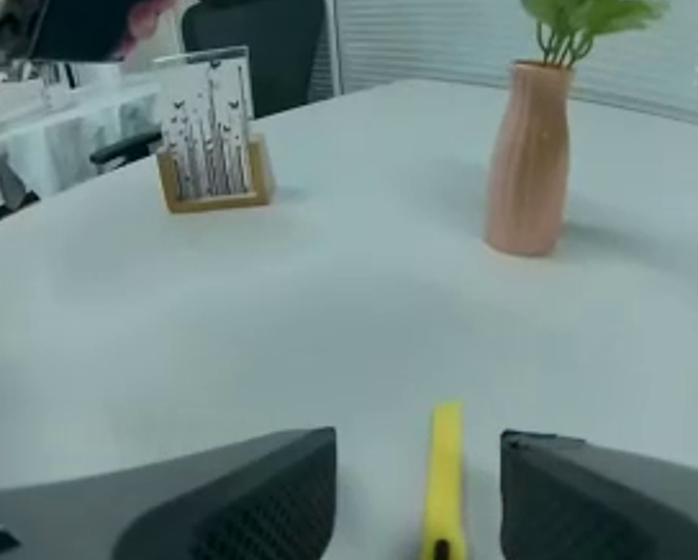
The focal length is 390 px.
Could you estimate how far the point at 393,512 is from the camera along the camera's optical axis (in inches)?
5.66

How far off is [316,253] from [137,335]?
0.450 feet

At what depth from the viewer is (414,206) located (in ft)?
1.112

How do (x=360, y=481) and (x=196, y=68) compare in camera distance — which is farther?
(x=196, y=68)

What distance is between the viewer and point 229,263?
0.297m

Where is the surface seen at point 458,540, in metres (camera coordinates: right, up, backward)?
(0.037, -0.097, -0.126)

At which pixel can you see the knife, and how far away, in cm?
(440, 522), 13.3 cm

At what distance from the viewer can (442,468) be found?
0.493 ft

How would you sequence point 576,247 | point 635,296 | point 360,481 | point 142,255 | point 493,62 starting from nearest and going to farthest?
point 360,481, point 635,296, point 576,247, point 142,255, point 493,62

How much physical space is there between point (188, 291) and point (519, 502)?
24.7 cm

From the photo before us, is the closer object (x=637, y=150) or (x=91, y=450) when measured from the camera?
(x=91, y=450)

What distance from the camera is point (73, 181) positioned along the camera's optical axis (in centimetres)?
118.9

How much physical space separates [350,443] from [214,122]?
1.017ft

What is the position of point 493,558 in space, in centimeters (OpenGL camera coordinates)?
(5.0, -10.5, -12.2)

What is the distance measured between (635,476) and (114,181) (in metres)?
0.589

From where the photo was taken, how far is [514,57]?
71.1cm

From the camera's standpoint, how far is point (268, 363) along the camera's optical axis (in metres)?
0.215

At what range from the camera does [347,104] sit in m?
0.687
